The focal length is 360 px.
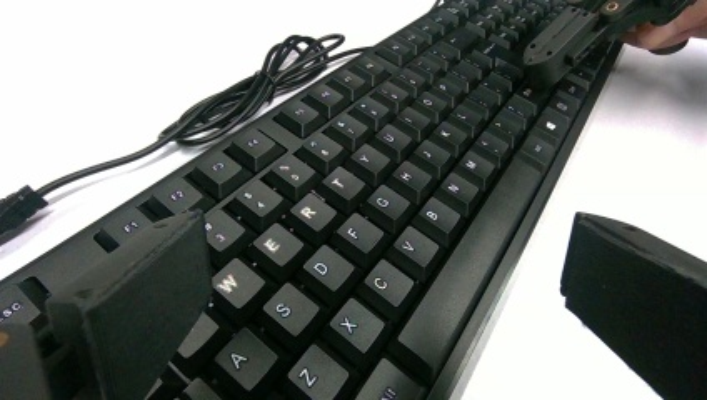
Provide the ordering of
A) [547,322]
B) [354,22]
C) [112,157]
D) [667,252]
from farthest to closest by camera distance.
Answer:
1. [354,22]
2. [112,157]
3. [547,322]
4. [667,252]

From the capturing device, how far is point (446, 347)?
0.117 m

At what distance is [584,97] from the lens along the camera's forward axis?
22.5 cm

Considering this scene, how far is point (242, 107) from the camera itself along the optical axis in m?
0.186

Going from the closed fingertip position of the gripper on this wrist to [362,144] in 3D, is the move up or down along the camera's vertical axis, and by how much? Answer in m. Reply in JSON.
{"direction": "up", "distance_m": 0.034}

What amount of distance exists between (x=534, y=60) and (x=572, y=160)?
0.199ft

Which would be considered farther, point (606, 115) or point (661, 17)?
point (606, 115)

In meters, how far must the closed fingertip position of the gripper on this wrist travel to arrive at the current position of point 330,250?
0.026

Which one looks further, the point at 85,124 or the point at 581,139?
the point at 581,139

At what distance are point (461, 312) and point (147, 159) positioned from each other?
0.153 m

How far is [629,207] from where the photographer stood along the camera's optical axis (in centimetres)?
18.9

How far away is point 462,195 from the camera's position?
155 mm

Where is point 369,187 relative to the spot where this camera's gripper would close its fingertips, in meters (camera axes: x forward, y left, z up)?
(0.039, 0.003, 0.013)

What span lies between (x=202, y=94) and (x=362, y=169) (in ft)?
0.361

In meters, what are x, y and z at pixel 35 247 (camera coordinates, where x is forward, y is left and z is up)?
(0.137, 0.121, -0.018)

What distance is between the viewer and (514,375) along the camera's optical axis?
12.9 cm

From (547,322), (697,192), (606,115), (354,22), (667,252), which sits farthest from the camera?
(354,22)

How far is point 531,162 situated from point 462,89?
0.192 feet

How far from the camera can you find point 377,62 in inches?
8.22

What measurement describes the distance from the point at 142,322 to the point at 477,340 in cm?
10.5

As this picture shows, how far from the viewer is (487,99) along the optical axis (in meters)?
0.201

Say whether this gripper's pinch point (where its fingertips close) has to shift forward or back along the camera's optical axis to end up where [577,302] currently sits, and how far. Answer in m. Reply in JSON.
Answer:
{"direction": "back", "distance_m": 0.035}

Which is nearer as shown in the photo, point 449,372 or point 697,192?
point 449,372

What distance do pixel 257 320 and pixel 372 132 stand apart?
0.329 ft

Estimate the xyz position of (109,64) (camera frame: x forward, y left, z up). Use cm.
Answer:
(20.8, 14.1, 7.9)

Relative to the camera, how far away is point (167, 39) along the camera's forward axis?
0.757 ft

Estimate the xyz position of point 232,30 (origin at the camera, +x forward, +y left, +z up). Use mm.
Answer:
(247, 83, 116)
